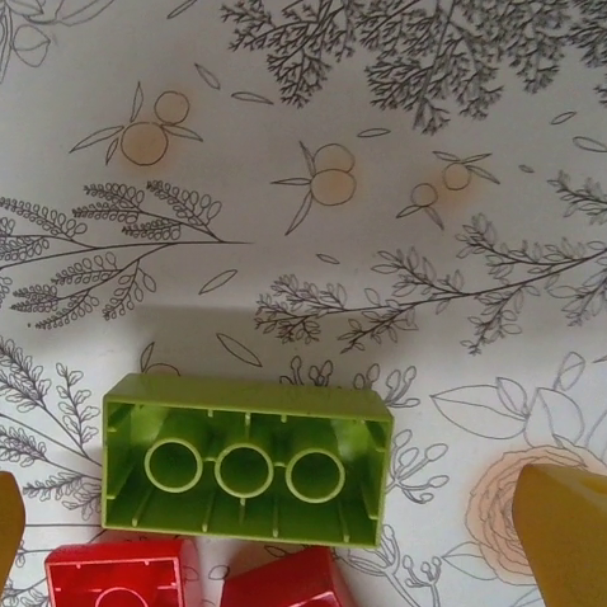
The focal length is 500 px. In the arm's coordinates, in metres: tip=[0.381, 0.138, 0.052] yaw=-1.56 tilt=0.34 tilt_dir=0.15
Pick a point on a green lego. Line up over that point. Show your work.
Green lego: at (252, 460)
Going straight down, the gripper lands at: (272, 451)
Gap right in the image ≈ -0.005 m
Gap up in the image ≈ -0.005 m
Image right, in the arm's axes = (cos(yaw), sin(yaw)) = (cos(-1.56), sin(-1.56)) = (0.011, -1.000)
Image up, in the arm's axes = (-sin(yaw), cos(yaw)) = (1.000, 0.011)
Move = gap right × image right + gap up × image up = -0.005 × (0.011, -1.000) + (-0.005) × (1.000, 0.011) = (-0.005, 0.005) m
New position = tip + move = (0.381, 0.138) + (-0.005, 0.005) = (0.376, 0.143) m
Length of the move = √((-0.005)² + 0.005²) = 0.007 m
Lined up before the move (within 0.02 m)? 0.007 < 0.02, so yes
